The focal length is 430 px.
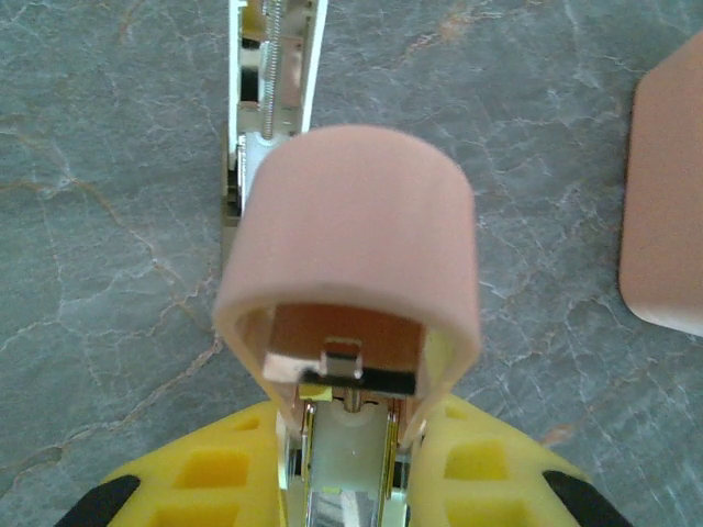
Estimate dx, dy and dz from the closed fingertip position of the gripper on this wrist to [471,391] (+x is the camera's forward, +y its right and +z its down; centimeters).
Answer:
(6.3, 4.5, 1.2)

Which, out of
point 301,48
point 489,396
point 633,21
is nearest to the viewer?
point 301,48

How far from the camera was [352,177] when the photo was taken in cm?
5.0

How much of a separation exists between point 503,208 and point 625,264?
5.7 cm

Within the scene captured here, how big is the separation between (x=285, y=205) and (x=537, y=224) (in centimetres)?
15.1

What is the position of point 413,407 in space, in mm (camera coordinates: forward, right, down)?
(65, 10, 22)

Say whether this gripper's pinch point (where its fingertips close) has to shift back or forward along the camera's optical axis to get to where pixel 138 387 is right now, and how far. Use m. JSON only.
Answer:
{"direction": "forward", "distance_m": 0.036}

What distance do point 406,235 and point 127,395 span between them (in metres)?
0.117

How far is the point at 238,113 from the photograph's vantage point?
4.69 inches

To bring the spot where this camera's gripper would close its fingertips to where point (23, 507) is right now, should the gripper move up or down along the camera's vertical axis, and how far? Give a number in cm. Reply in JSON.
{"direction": "down", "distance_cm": 3.3}

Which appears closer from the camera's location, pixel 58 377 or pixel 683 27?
pixel 58 377

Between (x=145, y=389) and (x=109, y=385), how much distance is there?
1.0cm

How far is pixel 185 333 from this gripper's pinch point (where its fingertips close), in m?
0.068

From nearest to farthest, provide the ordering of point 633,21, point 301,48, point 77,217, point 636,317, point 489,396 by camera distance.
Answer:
point 301,48 → point 77,217 → point 489,396 → point 636,317 → point 633,21

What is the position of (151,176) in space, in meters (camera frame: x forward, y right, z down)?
(0.139, -0.063, -0.029)

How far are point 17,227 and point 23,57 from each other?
2.14 inches

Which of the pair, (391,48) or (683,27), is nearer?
(391,48)

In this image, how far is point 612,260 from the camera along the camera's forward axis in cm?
18.1

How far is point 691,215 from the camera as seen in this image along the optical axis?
149mm

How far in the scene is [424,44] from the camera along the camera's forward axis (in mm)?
172

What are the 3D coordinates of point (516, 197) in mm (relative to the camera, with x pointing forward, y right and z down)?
(173, 69, -27)

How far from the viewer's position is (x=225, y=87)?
0.149 m

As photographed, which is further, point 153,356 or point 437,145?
point 437,145

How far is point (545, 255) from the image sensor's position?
0.173 m

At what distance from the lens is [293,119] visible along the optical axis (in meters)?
0.124

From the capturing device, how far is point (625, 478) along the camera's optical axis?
0.168 m

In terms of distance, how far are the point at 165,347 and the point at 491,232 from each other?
12.4 centimetres
